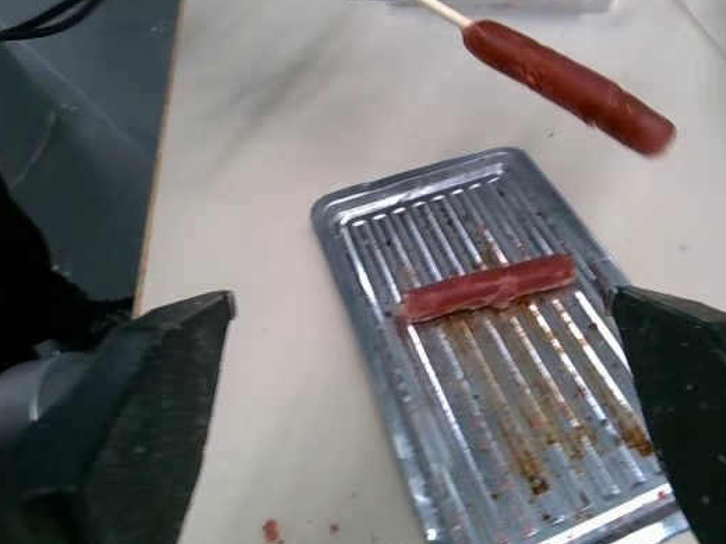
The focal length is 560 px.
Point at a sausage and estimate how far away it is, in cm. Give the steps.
Location: (580, 89)
Endpoints: (469, 25), (670, 143)
Apparent span = √((670 − 469)² + (143 − 25)²) = 233 px
Physical span ≈ 10.1 cm
Depth = focal length × physical span ÷ apparent span = 560 × 10.1 ÷ 233 = 24.3 cm
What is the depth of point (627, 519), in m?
0.226
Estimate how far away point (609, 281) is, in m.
0.284
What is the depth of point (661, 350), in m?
0.084
